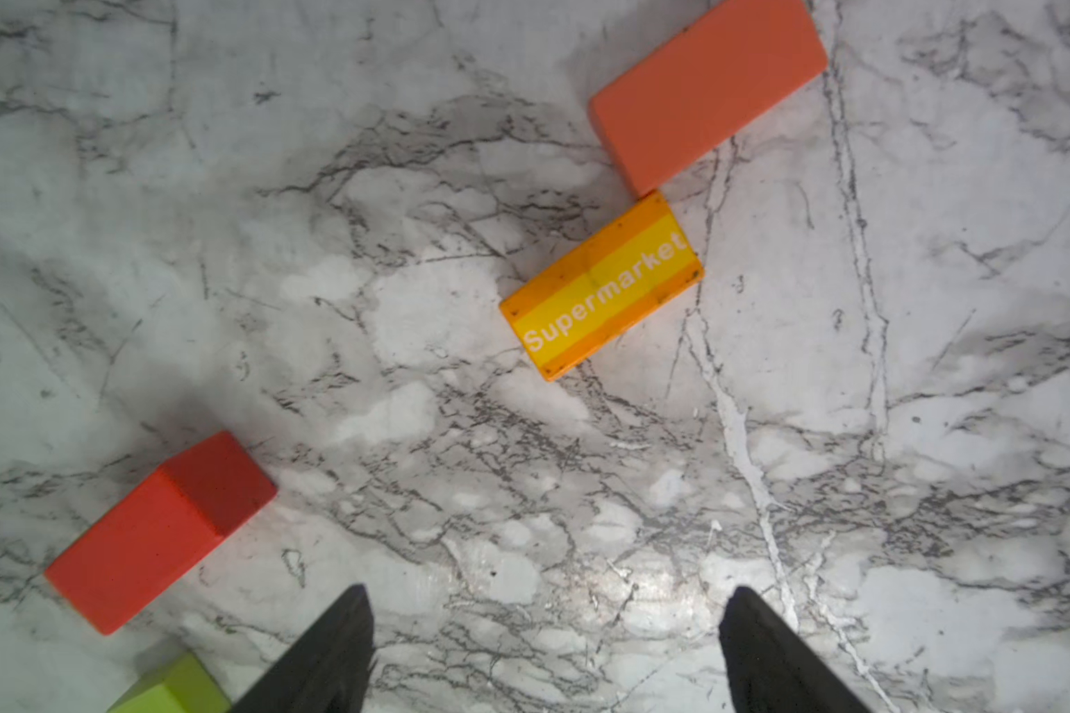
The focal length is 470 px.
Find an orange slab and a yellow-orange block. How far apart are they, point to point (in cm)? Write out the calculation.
Orange slab: pixel (750, 51), depth ≈ 12.7 cm
Yellow-orange block: pixel (634, 265), depth ≈ 14.0 cm
Gap in the image plane ≈ 6.0 cm
Depth gap = 14.0 - 12.7 = 1.3 cm
Distance = sqrt(gap in the image plane^2 + depth gap^2) = sqrt(6.0^2 + 1.3^2) = 6.1 cm
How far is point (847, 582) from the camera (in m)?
0.172
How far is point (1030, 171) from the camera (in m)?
0.143
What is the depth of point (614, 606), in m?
0.178
